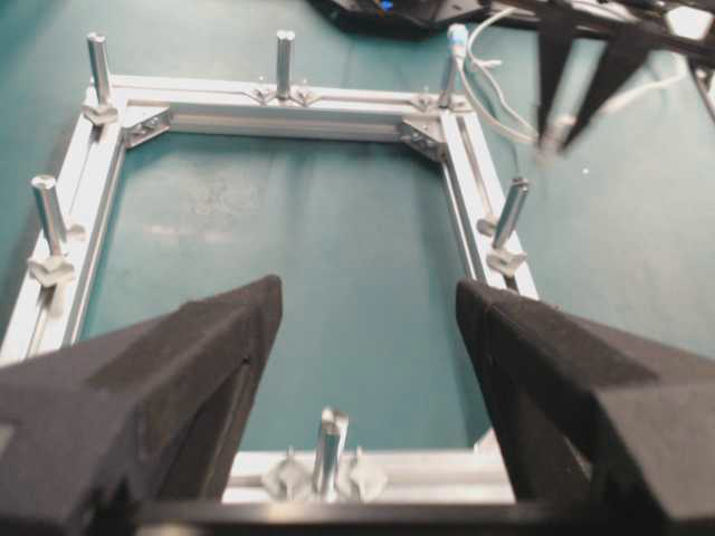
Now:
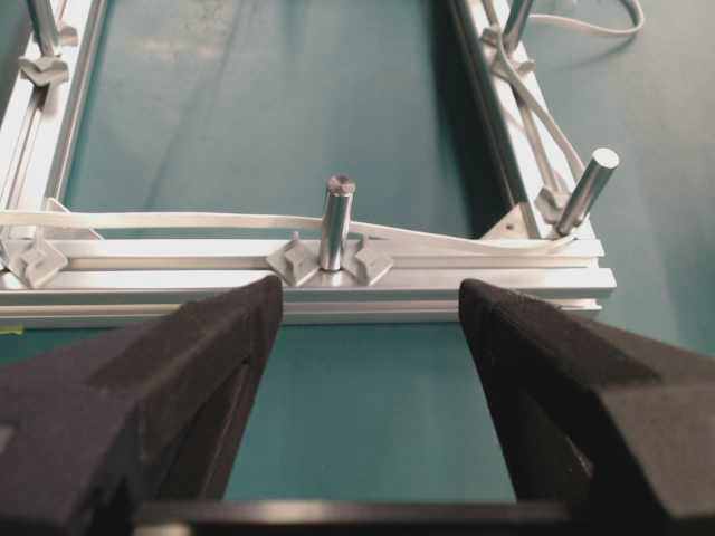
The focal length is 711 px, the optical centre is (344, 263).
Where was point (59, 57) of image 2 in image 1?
[67, 256]
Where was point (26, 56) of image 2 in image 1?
[34, 257]
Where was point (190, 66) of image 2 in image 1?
[195, 252]
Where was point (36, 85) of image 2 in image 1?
[43, 286]
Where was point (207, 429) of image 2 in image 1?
on the gripper
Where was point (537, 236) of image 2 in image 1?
hidden
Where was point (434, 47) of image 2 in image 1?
[431, 227]
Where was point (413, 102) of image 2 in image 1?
[411, 287]
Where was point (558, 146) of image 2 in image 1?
hidden
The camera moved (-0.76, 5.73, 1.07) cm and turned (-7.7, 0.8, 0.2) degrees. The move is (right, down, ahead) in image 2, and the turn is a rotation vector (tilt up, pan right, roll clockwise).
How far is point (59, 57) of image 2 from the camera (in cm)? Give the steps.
Same point in image 1: (67, 256)
Lens distortion: small
Corrected for the turn = (67, 256) rotated by (7.7, -0.8, -0.2) degrees = (52, 160)
Disparity in y = 160 - 57 = 103 px
Pixels from centre = 160 - 263 = -103 px
Depth = (focal length · move down - pixels from centre · move ahead) / disparity = (711 · 5.73 - (-103) · 1.07) / 103 = (4074.03 - (-110.21)) / 103 = 4184.24 / 103 = 40.6 cm
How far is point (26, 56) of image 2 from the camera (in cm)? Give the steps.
Same point in image 1: (34, 257)
Lens distortion: small
Corrected for the turn = (34, 257) rotated by (7.7, -0.8, -0.2) degrees = (19, 162)
Disparity in y = 162 - 56 = 106 px
Pixels from centre = 162 - 263 = -101 px
Depth = (focal length · move down - pixels from centre · move ahead) / disparity = (711 · 5.73 - (-101) · 1.07) / 106 = (4074.03 - (-108.07)) / 106 = 4182.1 / 106 = 39.5 cm
